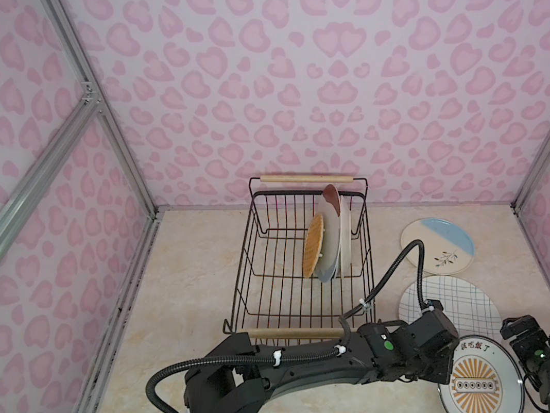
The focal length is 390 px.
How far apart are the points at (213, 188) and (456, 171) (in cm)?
75.2
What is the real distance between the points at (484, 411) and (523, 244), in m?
0.561
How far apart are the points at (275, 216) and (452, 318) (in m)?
0.544
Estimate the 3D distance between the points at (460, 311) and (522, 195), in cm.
48.6
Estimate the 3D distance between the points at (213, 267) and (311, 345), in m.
0.634
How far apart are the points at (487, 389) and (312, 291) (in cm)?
45.4
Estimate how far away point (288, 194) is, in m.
1.062
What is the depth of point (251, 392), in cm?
44.1
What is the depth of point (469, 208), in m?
1.227
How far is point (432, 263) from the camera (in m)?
1.079
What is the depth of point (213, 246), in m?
1.134
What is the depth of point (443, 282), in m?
1.038
